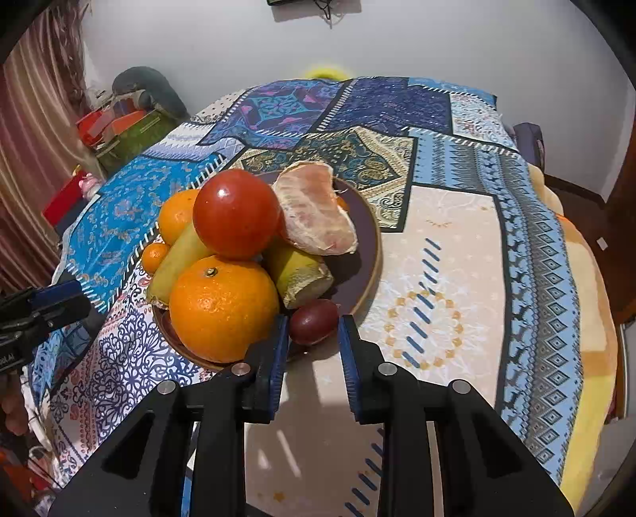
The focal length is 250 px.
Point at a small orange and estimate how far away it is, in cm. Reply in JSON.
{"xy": [223, 304], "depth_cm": 11.5}
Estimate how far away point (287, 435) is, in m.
0.115
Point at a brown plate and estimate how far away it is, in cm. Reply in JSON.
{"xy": [356, 271], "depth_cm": 15.7}
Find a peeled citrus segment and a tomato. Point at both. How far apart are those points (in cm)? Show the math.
Peeled citrus segment: pixel (318, 227), depth ≈ 13.7 cm
Tomato: pixel (237, 208), depth ≈ 11.2 cm
Offset across the image ≈ 4.0 cm
Depth offset = 13.7 - 11.2 = 2.5 cm
Distance = √(offset across the image² + depth offset²) = √(4.0² + 2.5²) = 4.7 cm
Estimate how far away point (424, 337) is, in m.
0.139
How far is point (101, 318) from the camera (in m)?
0.188
